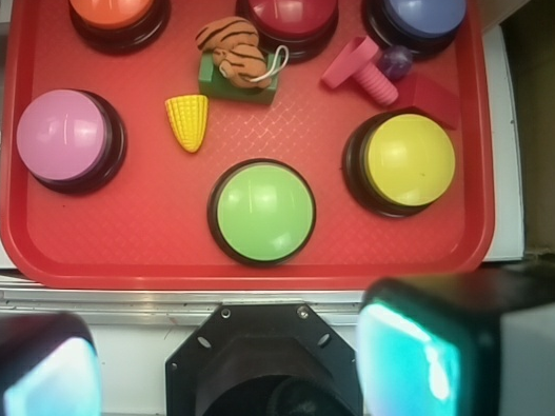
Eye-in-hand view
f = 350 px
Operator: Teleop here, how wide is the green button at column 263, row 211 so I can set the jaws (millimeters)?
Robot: It's about 81 mm across.
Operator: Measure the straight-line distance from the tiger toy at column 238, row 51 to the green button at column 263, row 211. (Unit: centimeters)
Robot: Roughly 12 cm in a straight line.
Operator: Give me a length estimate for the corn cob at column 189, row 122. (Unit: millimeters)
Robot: Looks like 42 mm.
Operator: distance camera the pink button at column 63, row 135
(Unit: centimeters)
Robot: Close to 25 cm.
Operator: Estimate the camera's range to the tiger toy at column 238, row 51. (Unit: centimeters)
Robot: Its depth is about 24 cm.
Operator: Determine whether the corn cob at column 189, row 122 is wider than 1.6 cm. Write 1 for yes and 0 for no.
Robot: 1
